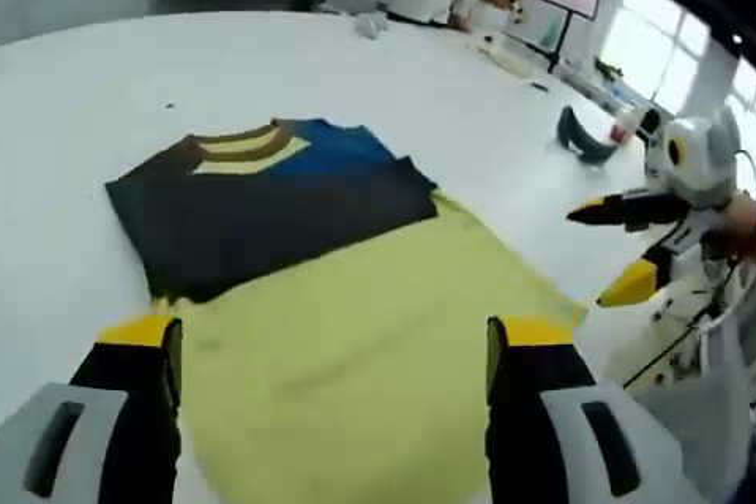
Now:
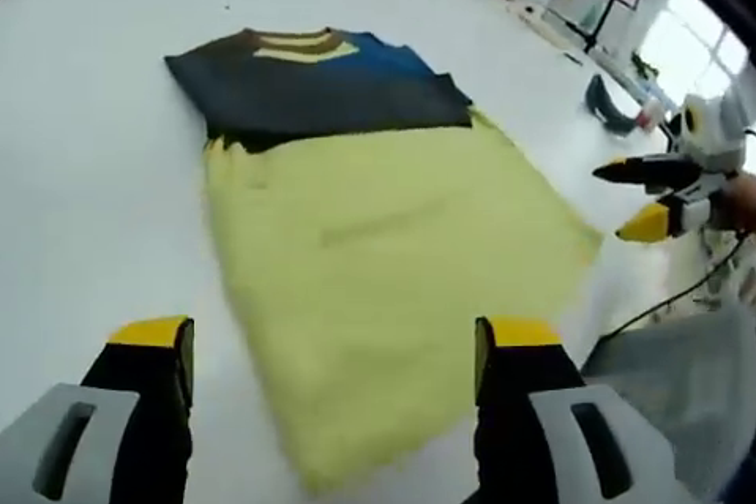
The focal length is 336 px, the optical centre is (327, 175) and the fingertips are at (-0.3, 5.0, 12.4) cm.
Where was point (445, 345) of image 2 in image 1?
[419, 469]
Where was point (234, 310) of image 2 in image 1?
[203, 470]
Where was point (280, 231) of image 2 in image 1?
[238, 390]
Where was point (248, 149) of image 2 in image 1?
[195, 300]
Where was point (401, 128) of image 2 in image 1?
[360, 240]
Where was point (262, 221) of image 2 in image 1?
[219, 387]
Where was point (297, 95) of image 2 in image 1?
[243, 222]
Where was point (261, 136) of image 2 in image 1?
[206, 287]
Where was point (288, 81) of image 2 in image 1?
[232, 204]
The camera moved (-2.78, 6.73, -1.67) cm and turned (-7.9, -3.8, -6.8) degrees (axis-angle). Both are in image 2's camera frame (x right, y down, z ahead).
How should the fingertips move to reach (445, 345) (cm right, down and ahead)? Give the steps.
In image 1: (419, 469)
Lens distortion: too large to triangulate
Depth by eye ≈ 18.2 cm
Right of the camera ≈ 7.4 cm
Down from the camera ≈ 10.6 cm
Offset = (right, down, depth) - fingertips = (7.4, 10.6, 18.2) - (-0.3, 5.0, 12.4) = (7.7, 5.6, 5.8) cm
Between the fingers? no
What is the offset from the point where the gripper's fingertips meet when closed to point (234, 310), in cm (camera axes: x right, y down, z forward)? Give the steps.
In image 1: (203, 470)
Lens distortion: too large to triangulate
Depth by eye ≈ 16.9 cm
Right of the camera ≈ -5.1 cm
Down from the camera ≈ 7.4 cm
Offset = (right, down, depth) - fingertips = (-5.1, 7.4, 16.9) - (-0.3, 5.0, 12.4) = (-4.8, 2.4, 4.5) cm
Between the fingers? no
